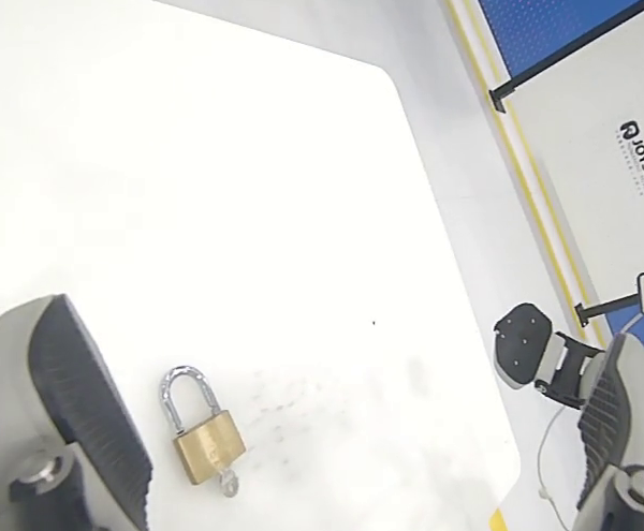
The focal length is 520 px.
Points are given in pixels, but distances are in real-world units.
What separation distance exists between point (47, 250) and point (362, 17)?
7.340 ft

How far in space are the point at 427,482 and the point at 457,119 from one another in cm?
239.9

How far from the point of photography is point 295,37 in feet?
6.143

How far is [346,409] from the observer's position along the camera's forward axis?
45.7cm

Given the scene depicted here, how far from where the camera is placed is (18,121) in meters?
0.344

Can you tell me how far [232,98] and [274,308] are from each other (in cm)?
19.8

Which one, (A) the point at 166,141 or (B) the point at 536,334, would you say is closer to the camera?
(B) the point at 536,334

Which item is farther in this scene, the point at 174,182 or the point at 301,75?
the point at 301,75

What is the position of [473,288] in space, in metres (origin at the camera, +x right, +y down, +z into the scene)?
(0.653, 0.095, 2.169)

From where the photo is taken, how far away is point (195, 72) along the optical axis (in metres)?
0.467

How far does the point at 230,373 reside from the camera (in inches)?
15.22

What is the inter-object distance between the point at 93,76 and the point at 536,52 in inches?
120.23

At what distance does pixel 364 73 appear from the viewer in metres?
0.674

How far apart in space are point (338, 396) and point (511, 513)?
1954mm

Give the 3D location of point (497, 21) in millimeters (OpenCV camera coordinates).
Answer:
(1015, -1409, 3003)

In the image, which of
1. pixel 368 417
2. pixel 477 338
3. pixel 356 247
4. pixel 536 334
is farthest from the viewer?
pixel 477 338

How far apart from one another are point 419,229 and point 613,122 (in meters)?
2.610

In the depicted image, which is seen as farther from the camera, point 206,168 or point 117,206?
point 206,168

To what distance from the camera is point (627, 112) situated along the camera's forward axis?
8.681 ft

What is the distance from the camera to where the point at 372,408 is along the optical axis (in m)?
0.484

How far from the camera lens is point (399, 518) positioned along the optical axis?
18.08 inches

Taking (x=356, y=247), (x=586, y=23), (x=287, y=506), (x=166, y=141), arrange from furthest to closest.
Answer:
(x=586, y=23), (x=356, y=247), (x=166, y=141), (x=287, y=506)

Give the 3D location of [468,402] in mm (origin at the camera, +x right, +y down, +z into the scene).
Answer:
(180, 169, 610)
